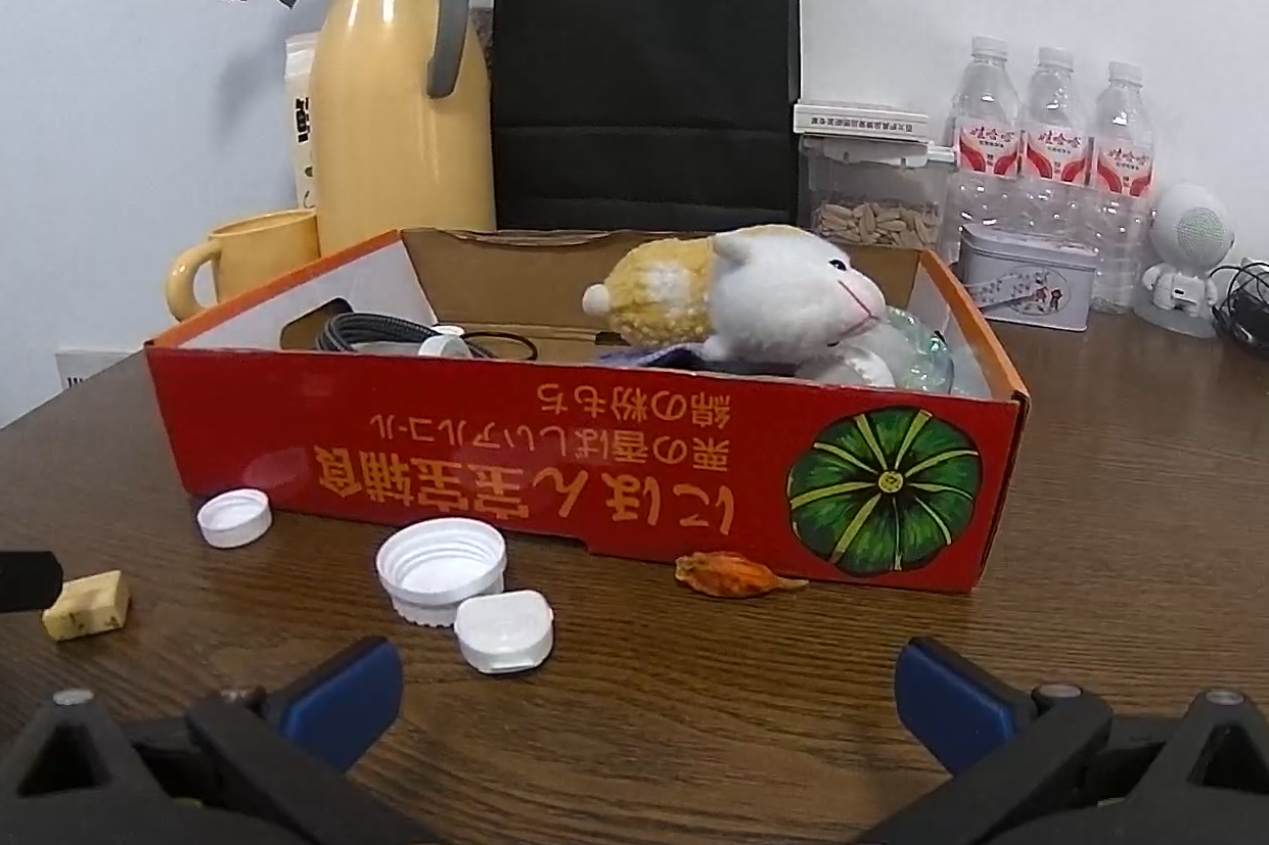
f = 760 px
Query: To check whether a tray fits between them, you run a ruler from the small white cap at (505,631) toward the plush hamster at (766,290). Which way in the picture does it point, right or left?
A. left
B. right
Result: B.
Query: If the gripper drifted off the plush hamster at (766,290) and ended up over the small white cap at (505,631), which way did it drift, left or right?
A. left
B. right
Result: A.
